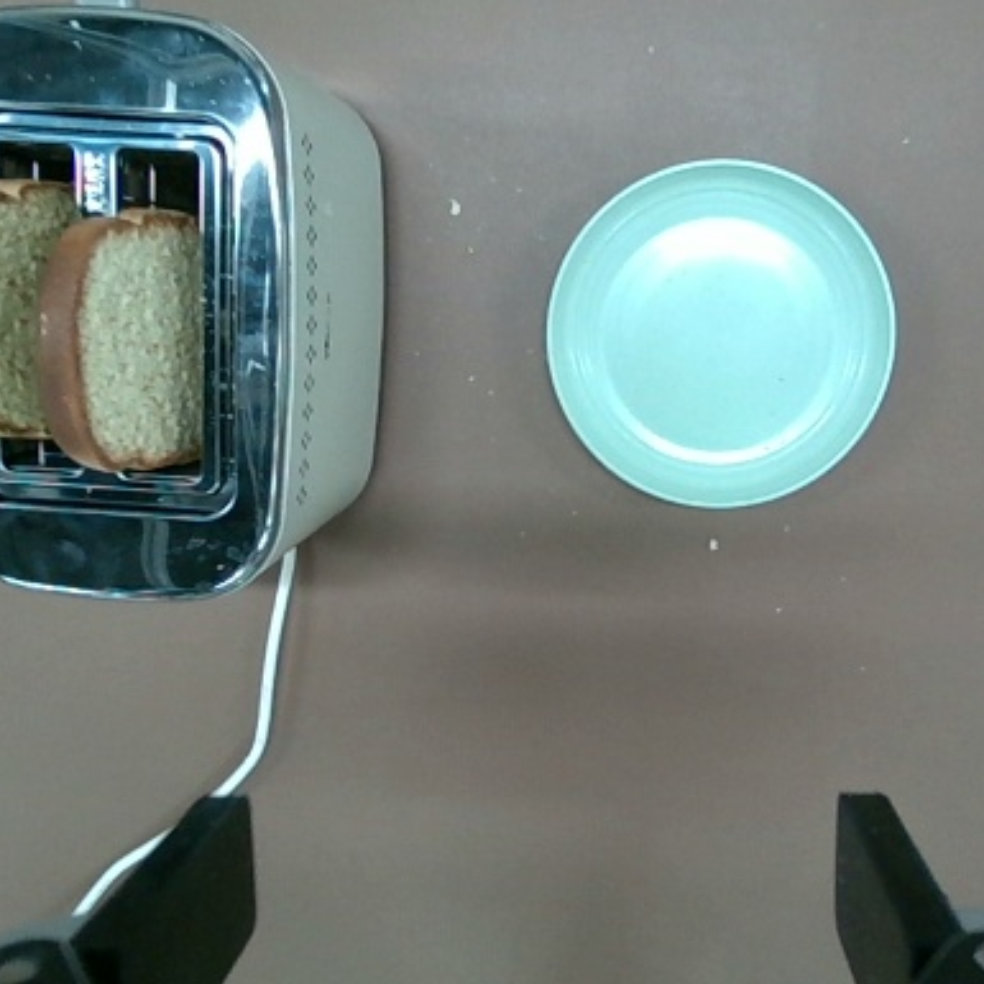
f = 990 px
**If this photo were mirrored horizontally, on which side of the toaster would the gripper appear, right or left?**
left

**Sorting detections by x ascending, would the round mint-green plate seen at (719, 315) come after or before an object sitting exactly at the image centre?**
after

